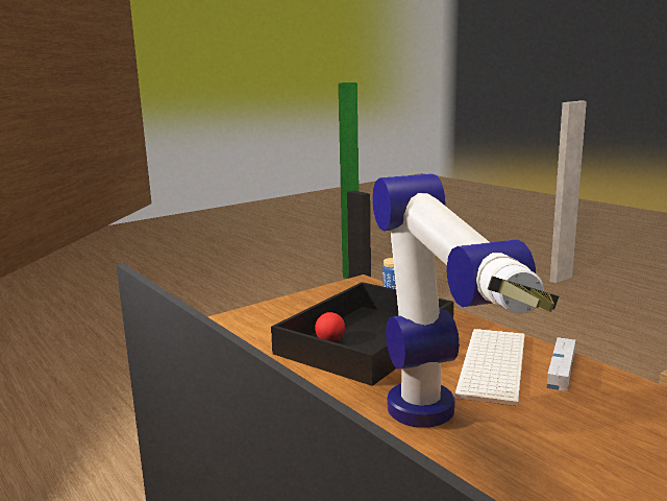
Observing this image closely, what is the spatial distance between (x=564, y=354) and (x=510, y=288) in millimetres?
664

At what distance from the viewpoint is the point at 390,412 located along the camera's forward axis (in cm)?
131.0

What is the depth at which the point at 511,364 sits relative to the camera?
1487 mm

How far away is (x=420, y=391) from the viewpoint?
1.277 metres

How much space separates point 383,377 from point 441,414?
23.0cm

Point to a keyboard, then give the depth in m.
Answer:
(492, 367), 1.472 m

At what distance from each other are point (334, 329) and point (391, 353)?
33.9 centimetres

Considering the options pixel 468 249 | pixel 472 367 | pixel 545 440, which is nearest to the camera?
pixel 468 249

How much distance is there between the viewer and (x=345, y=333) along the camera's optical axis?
67.63 inches

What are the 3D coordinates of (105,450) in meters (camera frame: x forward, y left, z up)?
(2.301, 0.816, -0.715)

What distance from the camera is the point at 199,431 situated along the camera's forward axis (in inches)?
55.90

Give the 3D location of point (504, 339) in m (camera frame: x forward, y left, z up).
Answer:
(1.626, -0.434, -0.226)

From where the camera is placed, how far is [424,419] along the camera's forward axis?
1261 millimetres

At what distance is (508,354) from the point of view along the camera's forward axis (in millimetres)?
1538

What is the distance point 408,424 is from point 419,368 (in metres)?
0.114

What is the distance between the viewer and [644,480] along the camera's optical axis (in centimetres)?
109.4

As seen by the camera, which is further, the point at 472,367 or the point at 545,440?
the point at 472,367

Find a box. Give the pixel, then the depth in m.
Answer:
[561, 364], 1.435 m

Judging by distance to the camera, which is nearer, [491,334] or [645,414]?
[645,414]
